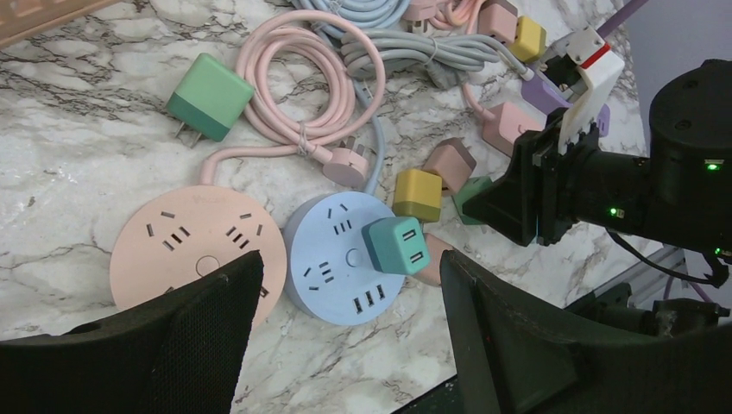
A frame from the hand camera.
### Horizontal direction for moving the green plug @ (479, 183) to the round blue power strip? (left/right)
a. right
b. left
b. left

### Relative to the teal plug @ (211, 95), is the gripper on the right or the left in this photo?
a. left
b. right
b. right

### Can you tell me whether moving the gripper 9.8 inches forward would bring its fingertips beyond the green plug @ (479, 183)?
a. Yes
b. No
a. Yes

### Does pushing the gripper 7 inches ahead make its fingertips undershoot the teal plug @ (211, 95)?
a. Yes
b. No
b. No

